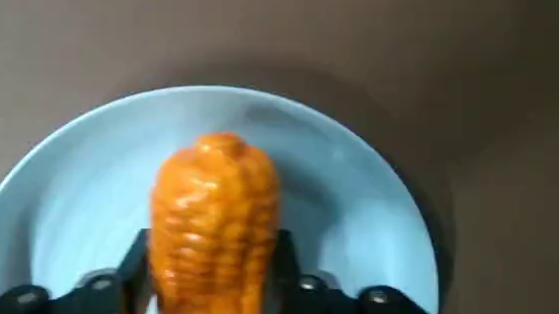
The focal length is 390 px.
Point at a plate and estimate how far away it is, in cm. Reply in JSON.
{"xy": [57, 198], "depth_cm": 15.3}
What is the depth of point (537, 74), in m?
0.158
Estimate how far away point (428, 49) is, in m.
0.154
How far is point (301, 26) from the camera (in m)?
0.151
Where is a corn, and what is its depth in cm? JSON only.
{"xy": [213, 213], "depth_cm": 11.4}
